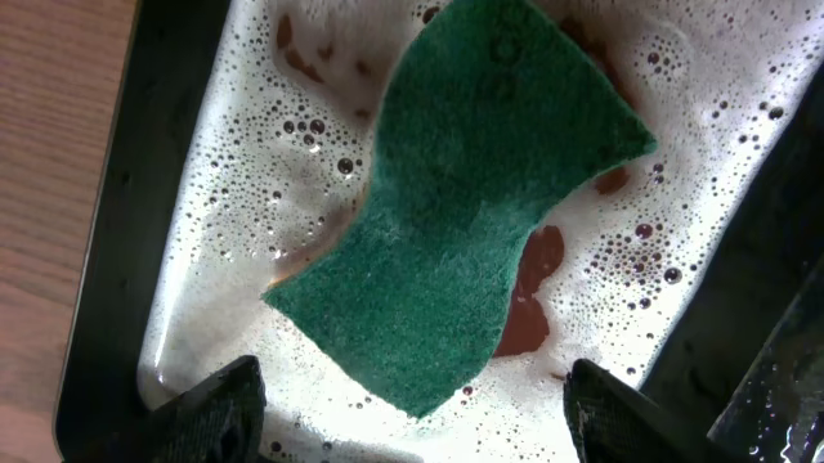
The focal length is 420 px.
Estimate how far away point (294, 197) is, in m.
0.138
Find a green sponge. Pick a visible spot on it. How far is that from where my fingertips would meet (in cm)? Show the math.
Where the fingertips would meet: at (411, 380), depth ≈ 9.5 cm
Green sponge: at (477, 193), depth ≈ 11.8 cm
Forward = object depth − fingertip depth = 11.8 − 9.5 = 2.3 cm
Right of the fingertips ≈ 1.8 cm
Down from the fingertips ≈ -4.5 cm
Total distance = √(forward² + right² + down²) = √(2.3² + 1.8² + (-4.5)²) = 5.4 cm
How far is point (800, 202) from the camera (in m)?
0.123
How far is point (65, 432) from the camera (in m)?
0.123
